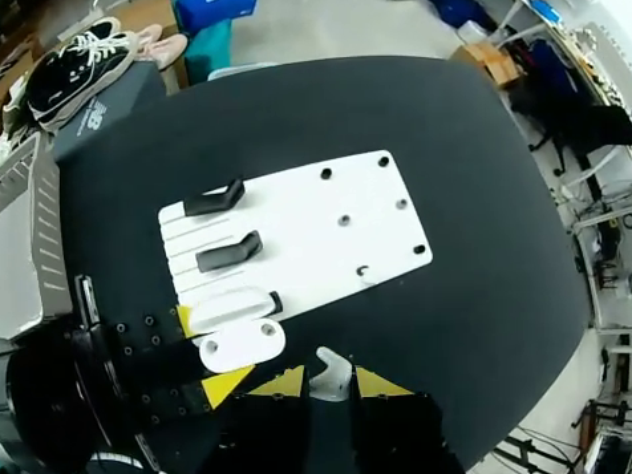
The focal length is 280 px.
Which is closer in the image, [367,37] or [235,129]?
[235,129]

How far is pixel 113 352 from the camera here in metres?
0.121

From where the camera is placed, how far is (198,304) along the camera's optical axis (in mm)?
142

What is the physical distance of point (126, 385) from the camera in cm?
12.0

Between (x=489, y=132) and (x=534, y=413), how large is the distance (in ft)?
5.864

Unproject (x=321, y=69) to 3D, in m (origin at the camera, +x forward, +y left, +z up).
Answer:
(0.385, -0.006, 0.265)

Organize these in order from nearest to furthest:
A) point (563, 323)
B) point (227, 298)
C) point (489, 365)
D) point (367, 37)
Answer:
point (227, 298), point (489, 365), point (563, 323), point (367, 37)

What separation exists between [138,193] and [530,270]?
60.0cm

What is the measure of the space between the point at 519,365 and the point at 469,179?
31.8 cm

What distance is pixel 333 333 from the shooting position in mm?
296

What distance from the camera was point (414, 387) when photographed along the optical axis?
11.72 inches

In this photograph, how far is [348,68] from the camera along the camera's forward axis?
0.397 meters

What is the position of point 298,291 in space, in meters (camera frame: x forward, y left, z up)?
(0.293, 0.019, -0.057)

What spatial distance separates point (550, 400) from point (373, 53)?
2573 mm

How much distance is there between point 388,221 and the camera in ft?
1.088

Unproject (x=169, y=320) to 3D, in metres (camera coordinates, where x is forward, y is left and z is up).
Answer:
(0.139, 0.085, -0.046)

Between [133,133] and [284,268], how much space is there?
0.933 ft

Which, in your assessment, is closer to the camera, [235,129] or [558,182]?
[235,129]

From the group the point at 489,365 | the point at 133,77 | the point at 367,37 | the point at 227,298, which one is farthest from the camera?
the point at 367,37

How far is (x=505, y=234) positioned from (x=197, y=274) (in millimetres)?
444

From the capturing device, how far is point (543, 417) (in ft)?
3.582

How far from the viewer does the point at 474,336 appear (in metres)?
0.328

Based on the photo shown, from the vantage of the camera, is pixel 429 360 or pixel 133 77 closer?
pixel 429 360
